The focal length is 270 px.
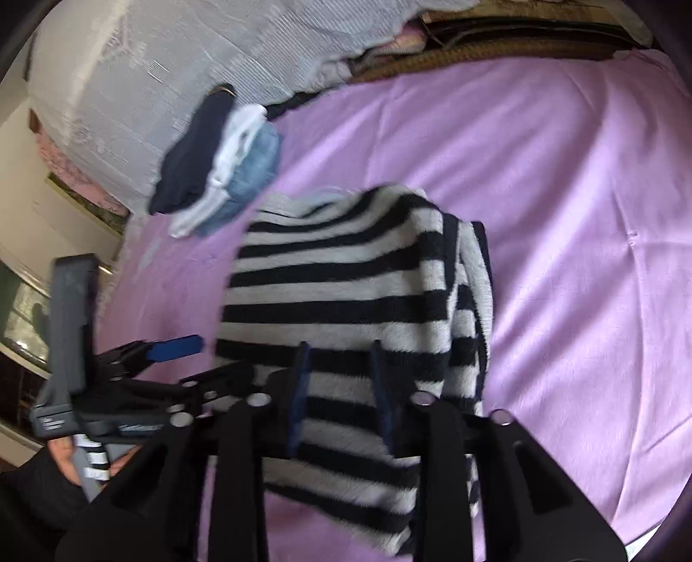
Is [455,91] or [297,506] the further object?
[455,91]

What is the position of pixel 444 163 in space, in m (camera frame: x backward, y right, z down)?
(-0.217, 0.096, -0.112)

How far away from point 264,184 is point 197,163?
11.1 centimetres

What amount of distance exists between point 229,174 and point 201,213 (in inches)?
3.39

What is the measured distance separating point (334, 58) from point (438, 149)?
0.36 m

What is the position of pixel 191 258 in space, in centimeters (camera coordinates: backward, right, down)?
(-39.4, -25.1, -4.1)

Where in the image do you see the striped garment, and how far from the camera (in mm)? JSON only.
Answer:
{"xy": [346, 302], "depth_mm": 156}

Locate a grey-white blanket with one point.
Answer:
[151, 65]

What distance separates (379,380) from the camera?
9.5 cm

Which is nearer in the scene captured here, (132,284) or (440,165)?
(440,165)

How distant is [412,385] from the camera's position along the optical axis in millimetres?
88

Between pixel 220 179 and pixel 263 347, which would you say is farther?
pixel 220 179

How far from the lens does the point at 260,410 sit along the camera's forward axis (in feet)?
0.24

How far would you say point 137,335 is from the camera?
40.1cm

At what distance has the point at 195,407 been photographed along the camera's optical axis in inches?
4.53

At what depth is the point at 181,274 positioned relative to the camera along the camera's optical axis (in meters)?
0.39

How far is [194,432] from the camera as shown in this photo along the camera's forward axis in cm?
6.3

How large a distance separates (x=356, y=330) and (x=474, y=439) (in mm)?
91

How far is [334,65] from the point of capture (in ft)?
1.33
